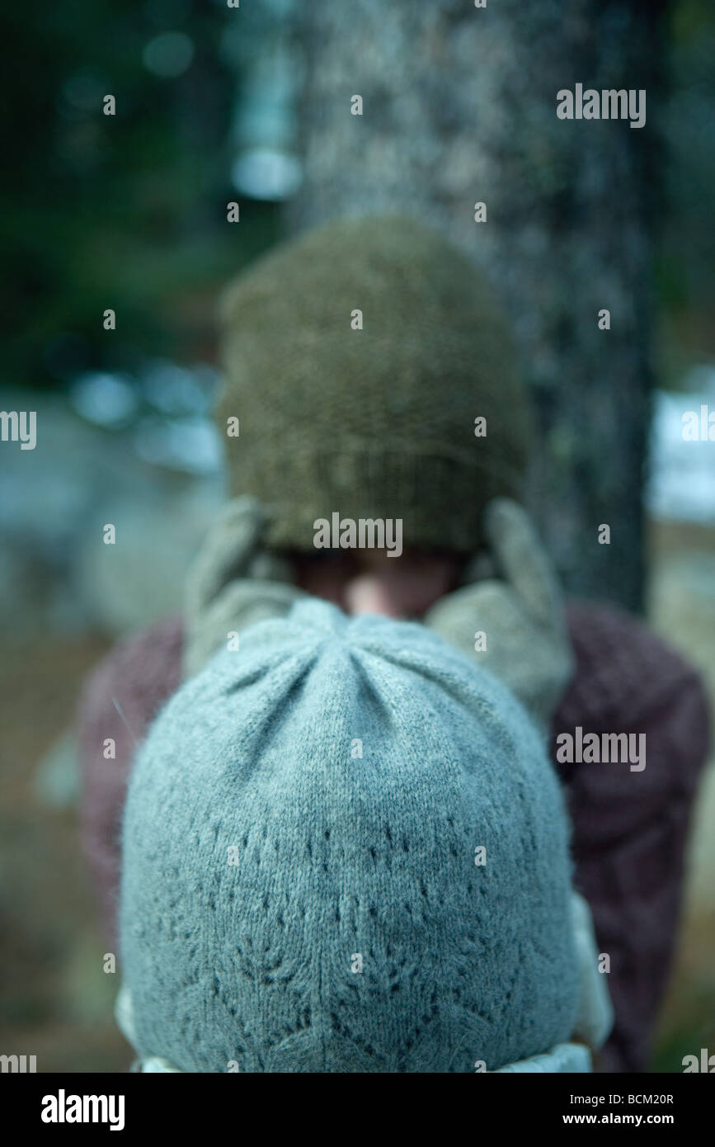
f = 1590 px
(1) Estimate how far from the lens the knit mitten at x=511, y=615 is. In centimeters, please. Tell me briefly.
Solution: It's 104 cm away.
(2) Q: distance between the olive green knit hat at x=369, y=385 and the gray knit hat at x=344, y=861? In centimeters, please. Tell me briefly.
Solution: 39 cm or so.
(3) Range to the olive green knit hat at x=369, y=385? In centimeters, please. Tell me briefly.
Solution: Its depth is about 106 cm.
